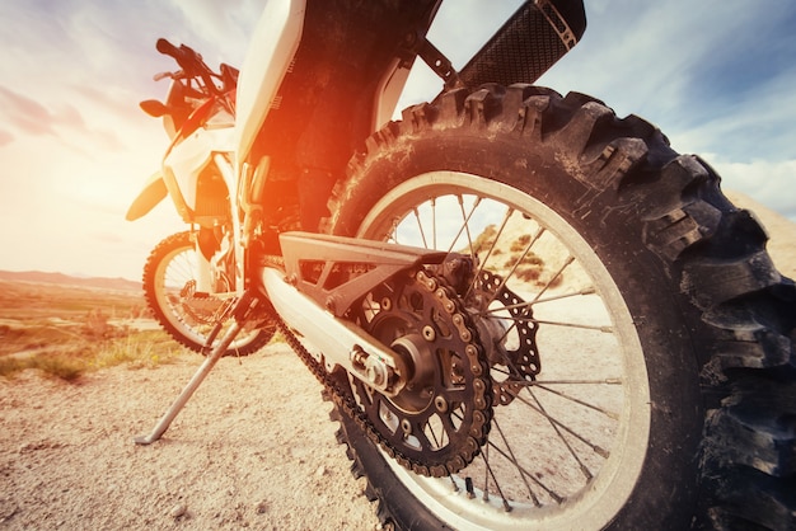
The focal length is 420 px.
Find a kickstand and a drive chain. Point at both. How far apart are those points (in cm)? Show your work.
Kickstand: pixel (202, 369), depth: about 82.3 cm
Drive chain: pixel (477, 386), depth: about 45.9 cm
Offset in the image plane: about 47.6 cm
Depth offset = 82.3 - 45.9 = 36.4 cm
Total distance = sqrt(offset in the image plane^2 + depth offset^2) = sqrt(47.6^2 + 36.4^2) = 59.9 cm
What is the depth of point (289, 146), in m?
0.75
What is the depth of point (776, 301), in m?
0.36
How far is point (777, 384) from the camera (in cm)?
35.2
